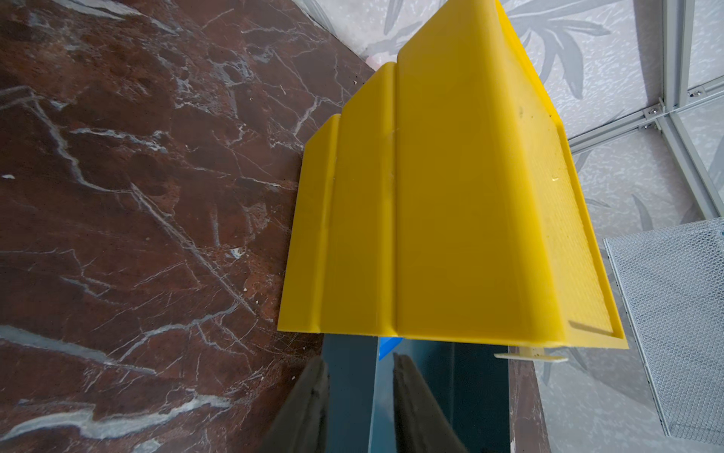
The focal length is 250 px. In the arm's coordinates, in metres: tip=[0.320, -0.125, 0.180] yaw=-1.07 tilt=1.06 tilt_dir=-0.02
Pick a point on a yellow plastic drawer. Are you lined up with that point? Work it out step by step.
Yellow plastic drawer: at (443, 239)
Going straight down, the gripper lands at: (225, 352)
Offset right in the image: about 0.037 m
Offset up in the image: about 0.051 m
Image right, in the arm's axes = (cos(yaw), sin(yaw)) = (cos(-1.07), sin(-1.07)) = (0.480, -0.877)
Image up, in the arm's axes = (-sin(yaw), cos(yaw)) = (0.877, 0.480)
Move = offset right * image right + offset up * image up = 0.037 * (0.480, -0.877) + 0.051 * (0.877, 0.480) = (0.062, -0.008) m
Goal = tip + move = (0.320, -0.125) + (0.062, -0.008) = (0.382, -0.133) m
Distance to move = sqrt(0.062^2 + (-0.008)^2) = 0.063 m
Lined up (within 0.02 m)? 0.063 >= 0.02, so no
